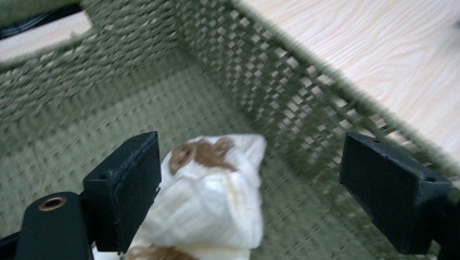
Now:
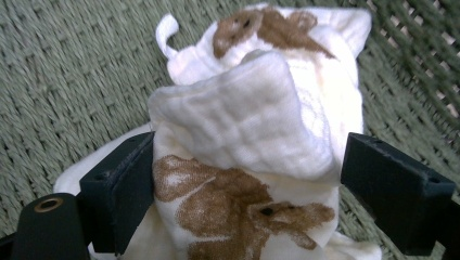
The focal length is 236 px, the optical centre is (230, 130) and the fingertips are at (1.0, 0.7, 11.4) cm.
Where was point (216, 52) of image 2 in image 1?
[171, 171]
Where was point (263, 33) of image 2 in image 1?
[197, 158]
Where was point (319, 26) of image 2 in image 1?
[234, 147]
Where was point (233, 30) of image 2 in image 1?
[181, 157]
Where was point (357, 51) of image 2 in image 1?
[257, 161]
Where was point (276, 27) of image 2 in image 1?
[204, 155]
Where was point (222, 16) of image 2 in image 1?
[177, 144]
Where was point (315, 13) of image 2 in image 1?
[233, 138]
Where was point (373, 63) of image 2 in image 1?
[275, 163]
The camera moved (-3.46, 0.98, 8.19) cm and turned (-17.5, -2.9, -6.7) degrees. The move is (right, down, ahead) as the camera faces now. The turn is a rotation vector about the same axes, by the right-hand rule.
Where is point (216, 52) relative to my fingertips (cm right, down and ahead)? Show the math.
Same point in image 1: (171, 171)
Lens distortion: small
Without the rotation = (171, 171) rotated by (17.5, 2.9, 6.7) degrees = (184, 92)
Parallax in y = 92 - 52 = 40 px
Pixels from centre = 92 - 130 = -38 px
Depth = (focal length * move down - pixels from centre * move ahead) / parallax = (236 * 0.98 - (-38) * 8.19) / 40 = (231.28 - (-311.22)) / 40 = 542.5 / 40 = 13.6 cm
Right of the camera = (x - centre x) * depth / focal length = (216 - 230) * 13.6 / 236 = -0.8 cm
Down from the camera = (y - centre y) * depth / focal length = (52 - 130) * 13.6 / 236 = -4.5 cm
From the fingertips = (right, down, depth) - fingertips = (-0.8, -4.5, 13.6) - (1.0, 0.7, 11.4) = (-1.8, -5.2, 2.2) cm
Between the fingers? no
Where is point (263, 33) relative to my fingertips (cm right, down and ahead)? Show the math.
Same point in image 1: (197, 158)
Lens distortion: small
Without the rotation = (197, 158) rotated by (17.5, 2.9, 6.7) degrees = (210, 82)
Parallax in x = 210 - 263 = -53 px
Pixels from centre = 210 - 230 = -20 px
Depth = (focal length * move right - pixels from centre * move ahead) / parallax = (236 * (-3.46) - (-20) * 8.19) / (-53) = (-816.56 - (-163.8)) / (-53) = -652.76 / (-53) = 12.3 cm
Right of the camera = (x - centre x) * depth / focal length = (263 - 230) * 12.3 / 236 = 1.7 cm
Down from the camera = (y - centre y) * depth / focal length = (33 - 130) * 12.3 / 236 = -5.1 cm
From the fingertips = (right, down, depth) - fingertips = (1.7, -5.1, 12.3) - (1.0, 0.7, 11.4) = (0.7, -5.8, 0.9) cm
Between the fingers? no
